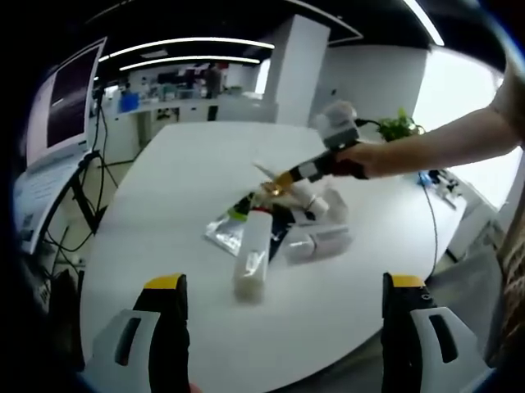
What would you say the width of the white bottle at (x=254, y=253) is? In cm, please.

Maybe 3.8 cm.

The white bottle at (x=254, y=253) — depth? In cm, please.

Close to 20.6 cm.

